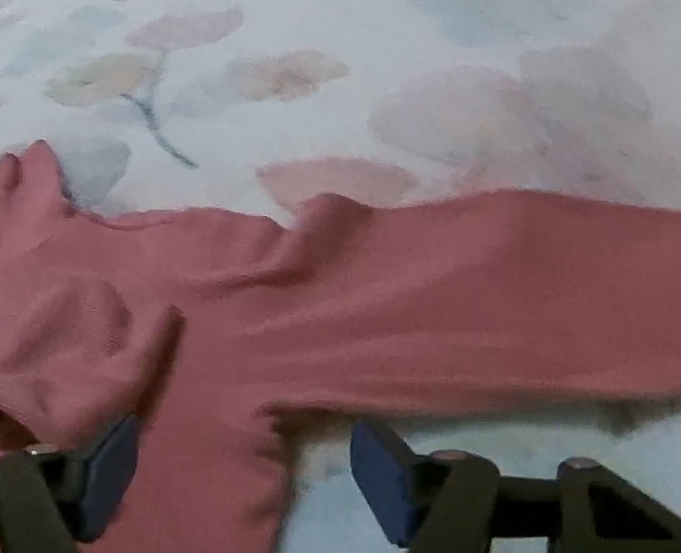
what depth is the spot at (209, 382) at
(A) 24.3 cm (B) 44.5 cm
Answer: (A) 24.3 cm
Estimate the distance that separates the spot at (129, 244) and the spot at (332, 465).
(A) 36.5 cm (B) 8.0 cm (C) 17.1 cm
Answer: (C) 17.1 cm
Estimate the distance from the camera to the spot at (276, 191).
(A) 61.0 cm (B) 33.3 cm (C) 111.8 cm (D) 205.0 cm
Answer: (B) 33.3 cm
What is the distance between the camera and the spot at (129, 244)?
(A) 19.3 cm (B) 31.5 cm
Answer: (B) 31.5 cm
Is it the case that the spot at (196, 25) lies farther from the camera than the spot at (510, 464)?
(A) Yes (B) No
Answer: (A) Yes
